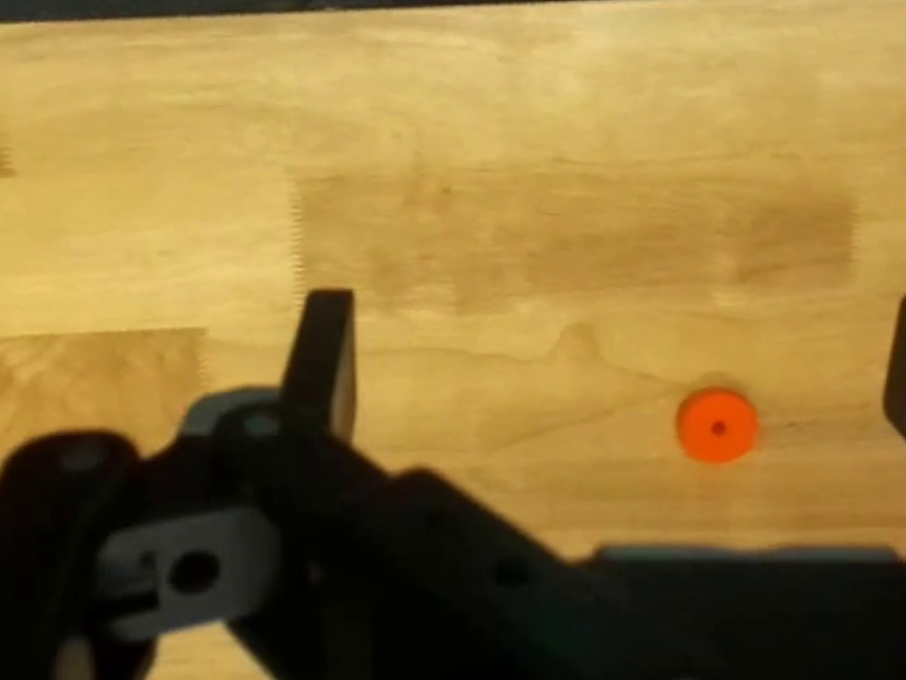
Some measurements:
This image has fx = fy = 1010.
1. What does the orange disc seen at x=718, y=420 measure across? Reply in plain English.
In reality, the orange disc seen at x=718, y=420 is 0.038m wide.
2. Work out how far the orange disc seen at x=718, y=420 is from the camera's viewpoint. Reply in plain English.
The orange disc seen at x=718, y=420 has a depth from the camera of 0.490m.
